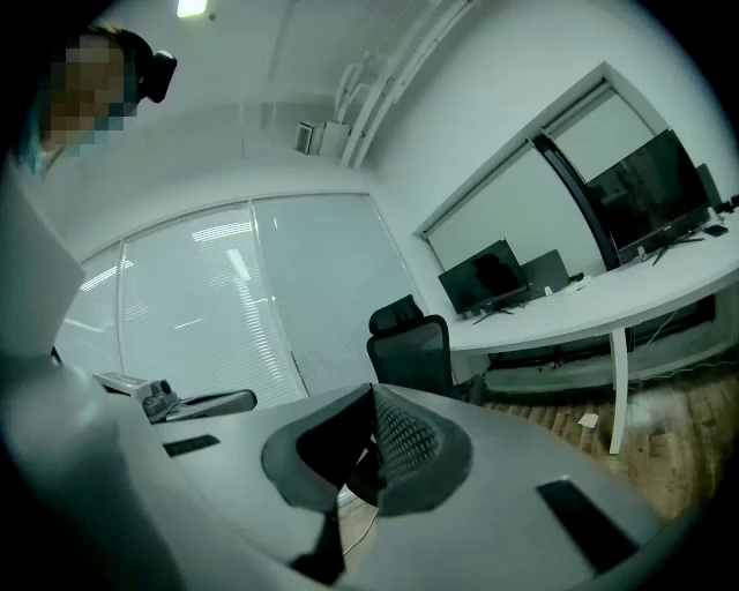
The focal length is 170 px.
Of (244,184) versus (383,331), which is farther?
(244,184)

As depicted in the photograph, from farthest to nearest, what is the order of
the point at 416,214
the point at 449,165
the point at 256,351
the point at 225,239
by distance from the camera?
the point at 416,214 > the point at 449,165 > the point at 225,239 > the point at 256,351

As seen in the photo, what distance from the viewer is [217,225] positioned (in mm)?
1086

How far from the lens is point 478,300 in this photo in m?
1.26

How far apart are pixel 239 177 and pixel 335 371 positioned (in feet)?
6.57

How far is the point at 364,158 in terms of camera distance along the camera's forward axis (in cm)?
212.1

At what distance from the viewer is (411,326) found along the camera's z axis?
1003 millimetres

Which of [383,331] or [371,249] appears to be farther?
[371,249]

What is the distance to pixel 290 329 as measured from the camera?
1.10m

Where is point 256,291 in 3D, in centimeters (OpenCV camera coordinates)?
(-78.3, -4.1, 108.6)

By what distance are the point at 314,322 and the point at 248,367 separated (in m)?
0.52

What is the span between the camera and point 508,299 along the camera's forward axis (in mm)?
1157

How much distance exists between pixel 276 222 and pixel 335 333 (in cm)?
105.1

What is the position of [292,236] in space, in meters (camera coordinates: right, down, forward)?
(-0.644, -0.508, 1.336)

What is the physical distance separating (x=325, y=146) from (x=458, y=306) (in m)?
2.39

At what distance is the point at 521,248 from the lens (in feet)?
3.76

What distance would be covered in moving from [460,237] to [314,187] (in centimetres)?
157.3

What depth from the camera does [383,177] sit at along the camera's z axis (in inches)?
79.47

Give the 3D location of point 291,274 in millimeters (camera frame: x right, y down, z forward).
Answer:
(-588, -173, 1233)

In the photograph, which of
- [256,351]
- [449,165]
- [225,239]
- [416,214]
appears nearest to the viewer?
[256,351]

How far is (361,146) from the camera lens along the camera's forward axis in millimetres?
1712

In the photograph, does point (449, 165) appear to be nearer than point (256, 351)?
No

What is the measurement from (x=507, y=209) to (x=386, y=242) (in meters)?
1.15
